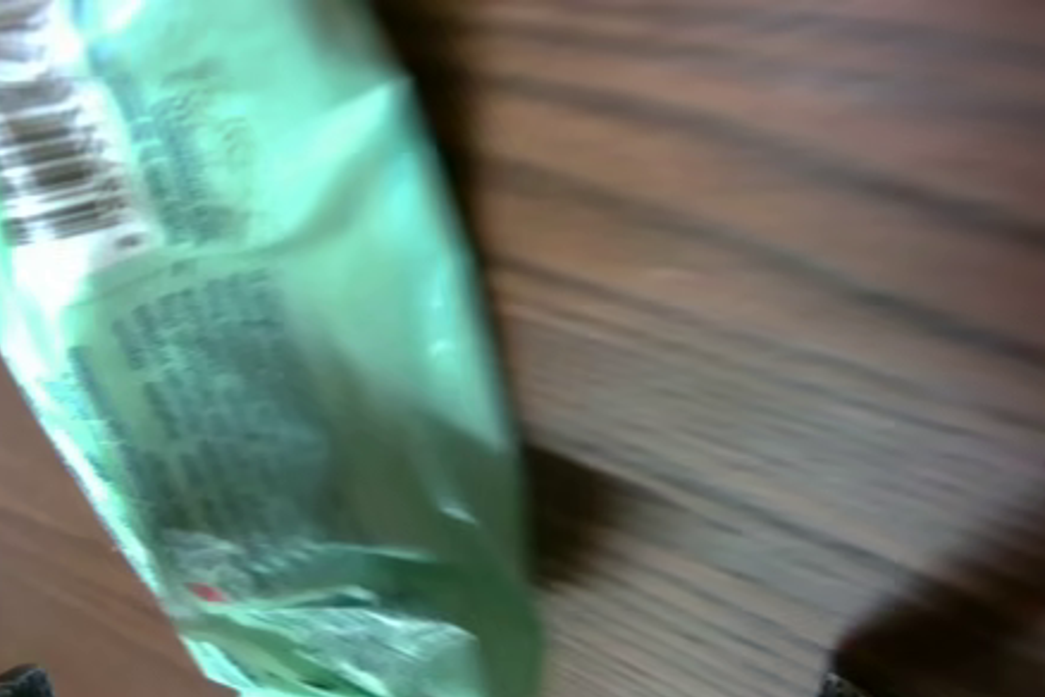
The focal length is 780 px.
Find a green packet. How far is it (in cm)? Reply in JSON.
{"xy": [223, 251], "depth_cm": 8.2}
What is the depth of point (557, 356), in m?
0.095
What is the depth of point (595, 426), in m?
0.097
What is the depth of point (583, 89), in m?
0.076
